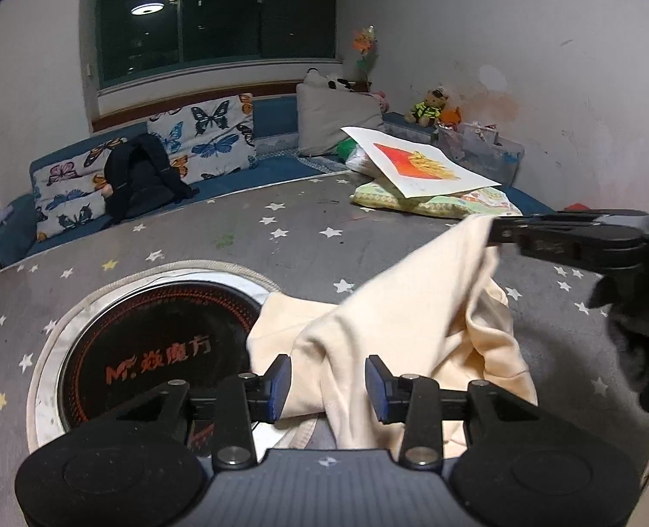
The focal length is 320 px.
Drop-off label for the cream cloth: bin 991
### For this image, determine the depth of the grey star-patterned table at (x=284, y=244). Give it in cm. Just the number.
41.1

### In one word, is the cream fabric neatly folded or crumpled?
Crumpled

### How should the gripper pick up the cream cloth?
Pinch a raised fold gently and lift it slowly so it doesn't snag.

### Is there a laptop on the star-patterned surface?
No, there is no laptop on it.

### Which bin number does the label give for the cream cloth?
Bin 991

